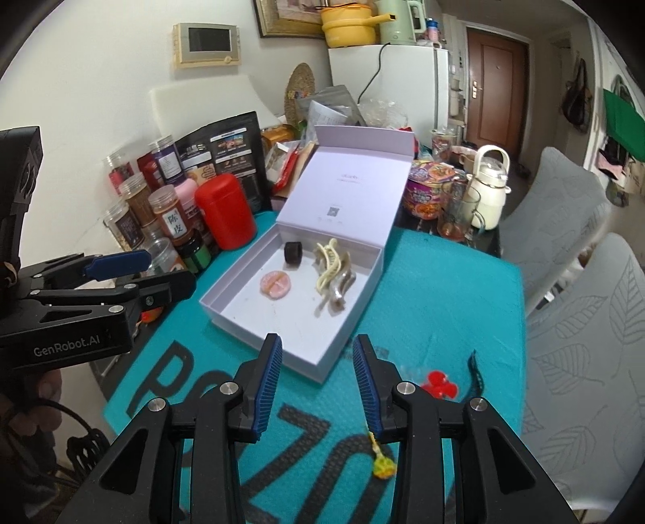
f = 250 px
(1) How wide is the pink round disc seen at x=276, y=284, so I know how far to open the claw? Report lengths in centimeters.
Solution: 5.7 centimeters
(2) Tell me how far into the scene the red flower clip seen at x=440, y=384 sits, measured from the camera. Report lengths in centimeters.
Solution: 25.7 centimeters
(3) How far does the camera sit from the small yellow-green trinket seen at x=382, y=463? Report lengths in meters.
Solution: 0.214 meters
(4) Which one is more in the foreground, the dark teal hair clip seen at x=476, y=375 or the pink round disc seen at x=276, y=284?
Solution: The dark teal hair clip
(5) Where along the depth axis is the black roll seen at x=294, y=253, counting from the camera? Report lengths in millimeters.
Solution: 445 millimeters
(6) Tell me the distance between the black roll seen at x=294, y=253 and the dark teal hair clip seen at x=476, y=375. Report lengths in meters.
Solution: 0.359 meters
